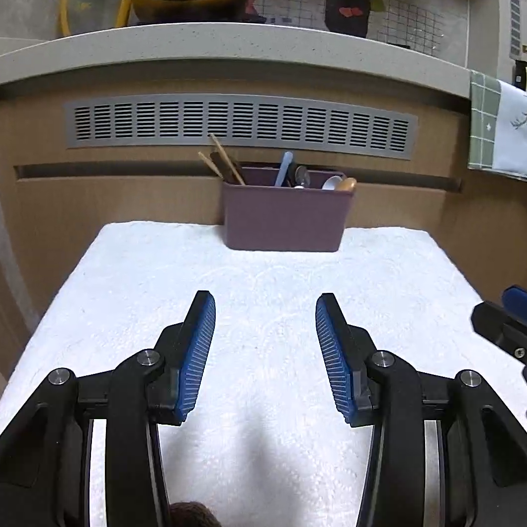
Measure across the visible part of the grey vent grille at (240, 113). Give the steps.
Real span: about 7.9 cm
Edge pixels: (240, 146), (241, 94)
Apparent span = sqrt((241 - 240)^2 + (146 - 94)^2) = 52 px
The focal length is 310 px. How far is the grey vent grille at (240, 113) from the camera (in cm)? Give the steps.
Depth = focal length * real span / apparent span = 310 * 7.9 / 52 = 47.1 cm
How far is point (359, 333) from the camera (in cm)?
9.3
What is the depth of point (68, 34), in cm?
53.9
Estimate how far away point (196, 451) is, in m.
0.18
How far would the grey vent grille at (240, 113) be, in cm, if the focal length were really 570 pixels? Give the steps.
Depth = focal length * real span / apparent span = 570 * 7.9 / 52 = 86.6 cm
